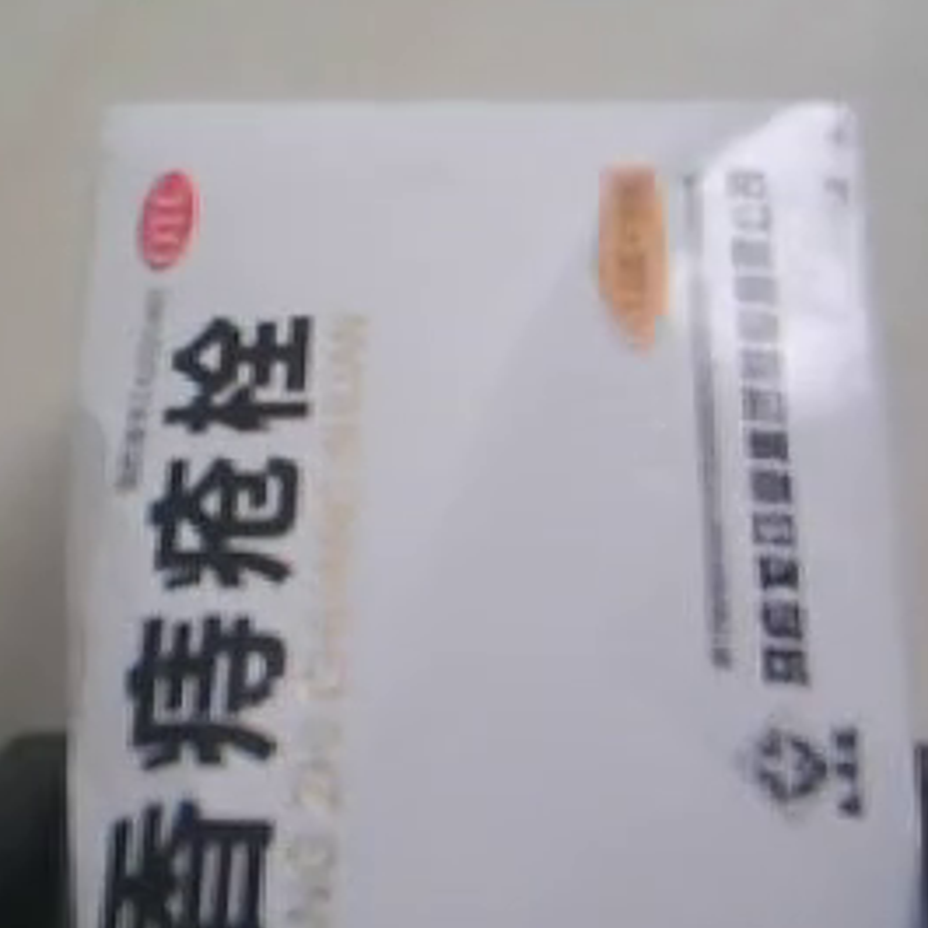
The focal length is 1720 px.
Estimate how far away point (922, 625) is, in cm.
14.3
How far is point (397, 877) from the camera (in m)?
0.095
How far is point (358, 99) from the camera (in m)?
0.173
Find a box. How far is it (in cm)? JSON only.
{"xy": [488, 761], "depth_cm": 9.8}
